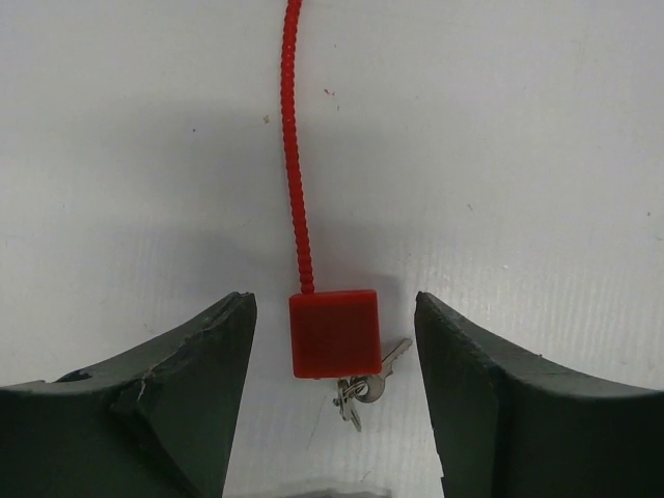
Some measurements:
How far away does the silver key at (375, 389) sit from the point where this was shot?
Roughly 6.5 inches from the viewpoint.

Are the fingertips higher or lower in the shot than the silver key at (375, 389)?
The fingertips are higher in the shot.

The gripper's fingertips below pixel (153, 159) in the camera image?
Yes.

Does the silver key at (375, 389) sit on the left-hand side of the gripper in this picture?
No

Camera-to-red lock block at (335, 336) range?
Roughly 6.0 inches.

